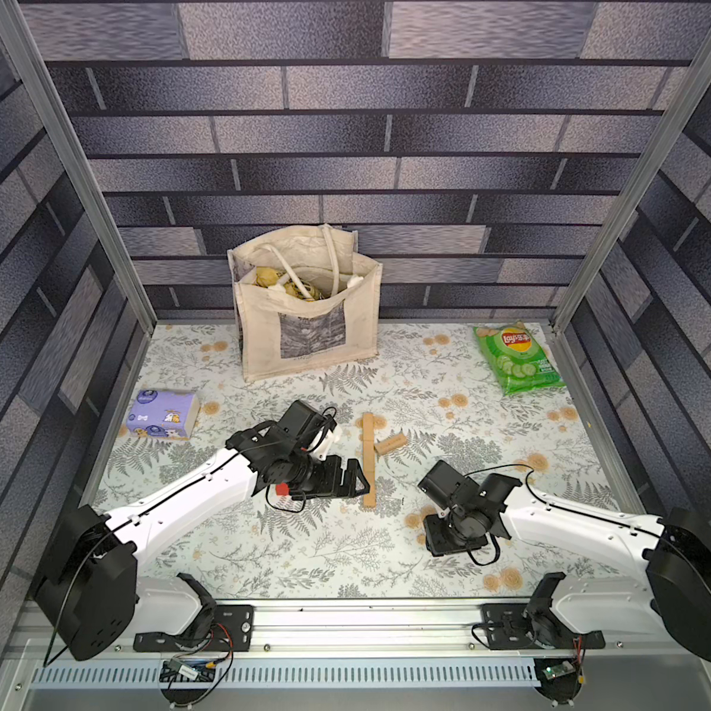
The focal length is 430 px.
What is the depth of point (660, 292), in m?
0.890
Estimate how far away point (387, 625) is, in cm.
77.3
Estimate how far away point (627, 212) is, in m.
0.981
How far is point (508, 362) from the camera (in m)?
1.067
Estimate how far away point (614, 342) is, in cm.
103.7
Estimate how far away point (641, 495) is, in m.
0.955
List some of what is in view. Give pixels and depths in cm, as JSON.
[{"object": "purple tissue pack", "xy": [153, 413], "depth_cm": 97.3}, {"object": "green chips bag", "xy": [513, 354], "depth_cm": 107.0}, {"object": "beige canvas tote bag", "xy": [303, 294], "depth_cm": 95.8}]
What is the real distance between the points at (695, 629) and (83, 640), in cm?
60.4
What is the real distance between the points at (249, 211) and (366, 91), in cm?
35.9
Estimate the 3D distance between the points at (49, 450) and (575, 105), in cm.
123.4
